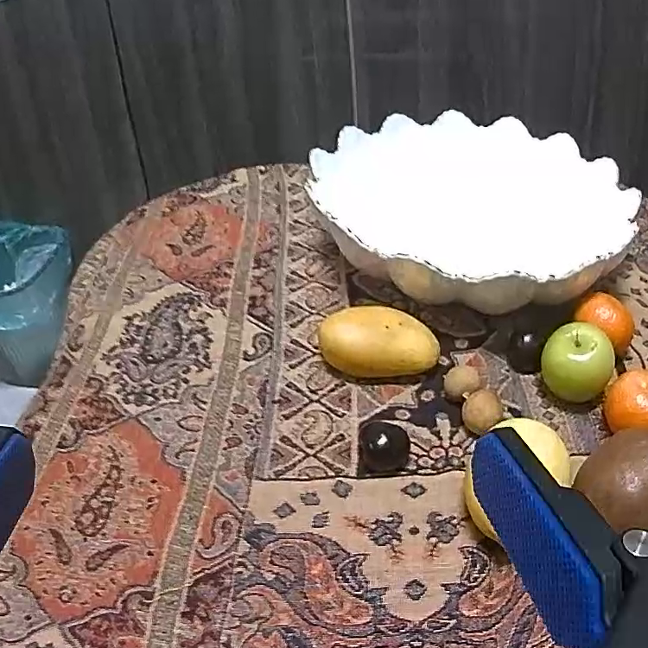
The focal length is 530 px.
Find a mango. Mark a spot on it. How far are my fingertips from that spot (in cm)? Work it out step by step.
Where the fingertips would meet: pixel (253, 418), depth ≈ 13.1 cm
Mango: pixel (367, 341), depth ≈ 31.6 cm
Forward = object depth - fingertip depth = 31.6 - 13.1 = 18.5 cm
Right of the fingertips ≈ 6.9 cm
Down from the fingertips ≈ 0.3 cm
Distance = √(forward² + right² + down²) = √(18.5² + 6.9² + 0.3²) = 19.7 cm
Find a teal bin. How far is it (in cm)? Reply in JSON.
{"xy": [11, 302], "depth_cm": 94.2}
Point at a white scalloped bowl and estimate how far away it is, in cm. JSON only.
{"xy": [497, 217], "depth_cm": 45.7}
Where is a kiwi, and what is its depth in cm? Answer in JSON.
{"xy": [631, 478], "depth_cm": 18.9}
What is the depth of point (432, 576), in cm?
21.3
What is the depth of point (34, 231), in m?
1.07
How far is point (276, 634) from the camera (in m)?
0.20
